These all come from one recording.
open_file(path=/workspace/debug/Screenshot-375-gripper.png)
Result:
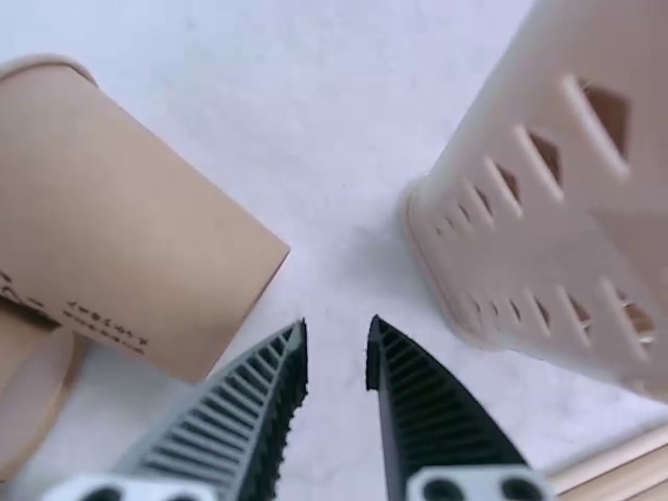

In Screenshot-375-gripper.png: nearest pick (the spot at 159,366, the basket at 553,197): The basket at 553,197
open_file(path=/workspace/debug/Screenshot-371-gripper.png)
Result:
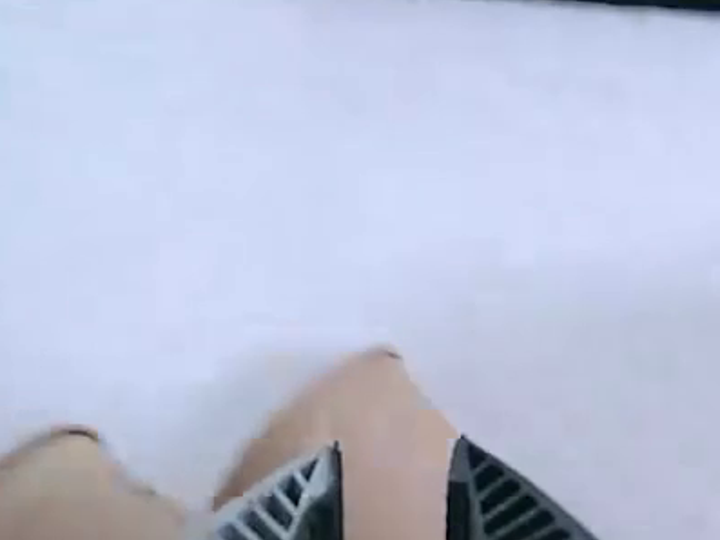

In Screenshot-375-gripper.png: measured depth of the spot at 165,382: 175 millimeters
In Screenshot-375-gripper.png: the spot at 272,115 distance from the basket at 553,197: 119 millimeters
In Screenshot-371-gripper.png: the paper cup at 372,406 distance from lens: 205 millimeters
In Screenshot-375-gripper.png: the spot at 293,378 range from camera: 118 millimeters
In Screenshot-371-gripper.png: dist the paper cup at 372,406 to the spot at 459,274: 97 millimeters
